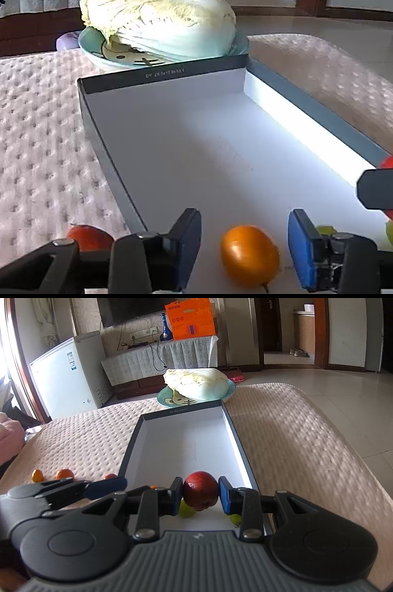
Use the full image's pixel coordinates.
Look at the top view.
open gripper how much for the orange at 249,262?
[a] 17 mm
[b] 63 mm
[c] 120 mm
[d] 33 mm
[d]
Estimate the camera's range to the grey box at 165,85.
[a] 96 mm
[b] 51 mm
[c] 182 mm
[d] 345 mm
[d]
